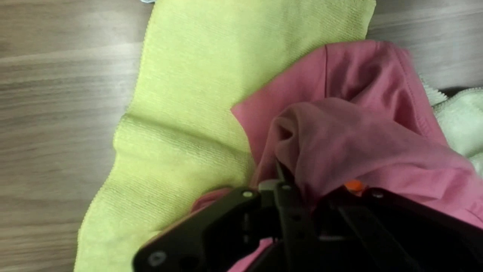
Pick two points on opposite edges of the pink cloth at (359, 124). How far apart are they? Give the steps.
Real size ≈ 15.9 cm
Edges: (233, 107), (444, 136)
Size in pixels = √((444 − 233)² + (136 − 107)²) = 213 px
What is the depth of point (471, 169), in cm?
16.6
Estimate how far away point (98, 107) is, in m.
0.225
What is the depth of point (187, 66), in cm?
21.4
